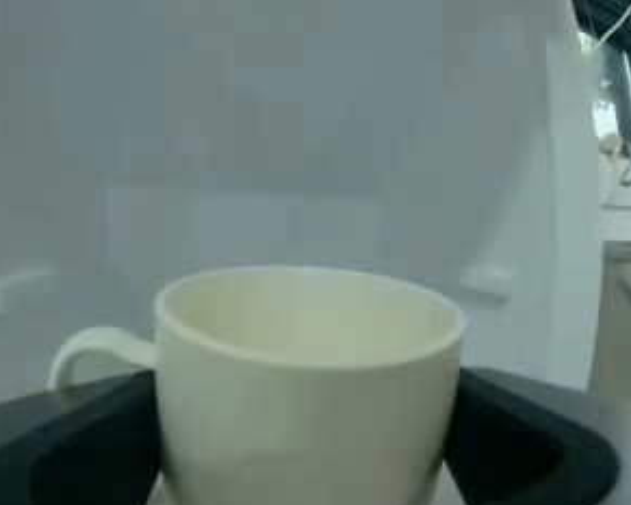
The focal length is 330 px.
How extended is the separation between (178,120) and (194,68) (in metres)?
0.04

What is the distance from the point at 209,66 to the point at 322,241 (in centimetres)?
15.7

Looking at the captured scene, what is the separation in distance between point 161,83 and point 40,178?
0.400ft

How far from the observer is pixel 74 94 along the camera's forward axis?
0.644ft

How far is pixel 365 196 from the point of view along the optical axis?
0.24 meters

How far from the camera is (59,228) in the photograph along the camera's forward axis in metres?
0.21

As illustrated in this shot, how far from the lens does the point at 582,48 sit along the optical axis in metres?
0.12

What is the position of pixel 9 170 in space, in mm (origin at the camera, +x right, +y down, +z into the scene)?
(-239, -58, 192)

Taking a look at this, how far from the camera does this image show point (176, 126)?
21.6cm

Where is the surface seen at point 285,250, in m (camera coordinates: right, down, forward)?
(-0.023, -0.001, 0.247)

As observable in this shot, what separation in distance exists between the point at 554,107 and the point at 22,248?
1.158 ft

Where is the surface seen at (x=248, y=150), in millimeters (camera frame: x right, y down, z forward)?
(-49, -74, 227)

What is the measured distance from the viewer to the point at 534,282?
137mm

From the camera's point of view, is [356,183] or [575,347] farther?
[356,183]

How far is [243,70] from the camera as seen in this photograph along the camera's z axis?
0.684 feet

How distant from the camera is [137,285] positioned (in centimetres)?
22.9

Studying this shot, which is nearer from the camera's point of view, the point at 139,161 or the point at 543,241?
the point at 543,241

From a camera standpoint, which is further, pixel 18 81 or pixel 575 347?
pixel 18 81

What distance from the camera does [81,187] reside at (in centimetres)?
21.2

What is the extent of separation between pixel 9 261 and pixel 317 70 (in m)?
0.28

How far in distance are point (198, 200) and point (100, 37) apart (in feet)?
0.50
